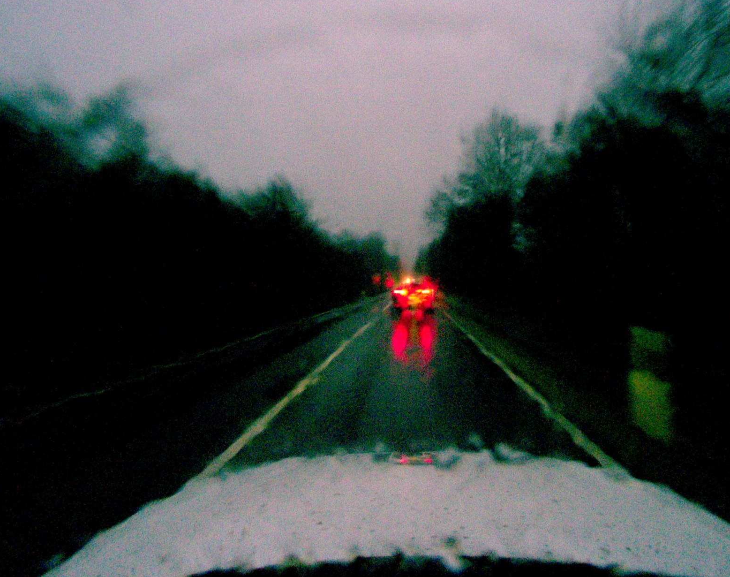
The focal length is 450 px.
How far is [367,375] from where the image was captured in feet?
25.2

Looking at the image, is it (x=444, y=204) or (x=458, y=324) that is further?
(x=444, y=204)

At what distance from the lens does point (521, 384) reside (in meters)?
6.57

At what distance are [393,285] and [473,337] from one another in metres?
8.30

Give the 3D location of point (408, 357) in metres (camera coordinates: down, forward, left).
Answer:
(3.00, 19.89, -1.96)

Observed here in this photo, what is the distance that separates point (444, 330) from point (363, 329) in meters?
5.71

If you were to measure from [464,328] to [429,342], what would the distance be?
5.46 metres

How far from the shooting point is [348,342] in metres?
11.9

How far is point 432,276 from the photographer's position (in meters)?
19.9

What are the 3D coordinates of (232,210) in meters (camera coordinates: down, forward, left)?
(-5.75, 34.92, 9.76)

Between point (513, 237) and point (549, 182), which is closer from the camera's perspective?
point (549, 182)

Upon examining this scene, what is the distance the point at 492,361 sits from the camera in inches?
341

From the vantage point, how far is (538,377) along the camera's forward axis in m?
7.19

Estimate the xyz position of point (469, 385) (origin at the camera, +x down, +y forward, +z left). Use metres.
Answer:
(1.40, 6.53, -1.53)

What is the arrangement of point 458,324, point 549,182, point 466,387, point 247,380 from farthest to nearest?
point 549,182
point 458,324
point 247,380
point 466,387

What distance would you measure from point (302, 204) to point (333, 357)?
35.5m

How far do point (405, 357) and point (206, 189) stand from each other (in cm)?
1439

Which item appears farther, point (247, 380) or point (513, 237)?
point (513, 237)

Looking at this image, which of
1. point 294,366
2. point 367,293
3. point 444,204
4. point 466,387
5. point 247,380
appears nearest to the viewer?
point 466,387

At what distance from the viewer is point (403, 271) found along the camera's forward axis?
20159 millimetres

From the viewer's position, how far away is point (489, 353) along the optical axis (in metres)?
9.49

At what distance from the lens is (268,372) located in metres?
8.17

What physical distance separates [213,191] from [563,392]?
77.9ft
